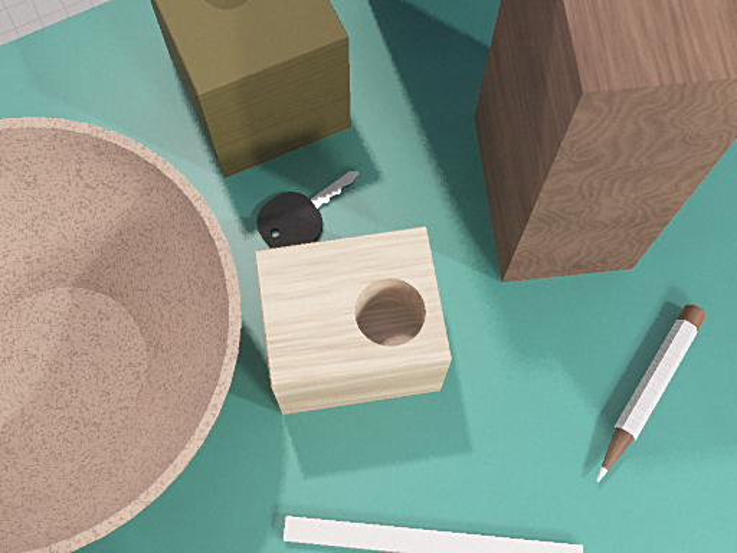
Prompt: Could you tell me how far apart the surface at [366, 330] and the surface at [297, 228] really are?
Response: 6.4 cm

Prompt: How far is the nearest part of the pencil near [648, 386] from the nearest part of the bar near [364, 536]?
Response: 2.6 cm

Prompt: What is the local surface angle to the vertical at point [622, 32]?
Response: 90 degrees

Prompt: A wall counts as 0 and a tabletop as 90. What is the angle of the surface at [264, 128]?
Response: 0 degrees

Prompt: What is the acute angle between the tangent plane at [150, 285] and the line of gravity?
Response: 41 degrees

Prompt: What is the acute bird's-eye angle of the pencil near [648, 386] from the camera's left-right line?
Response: 56 degrees

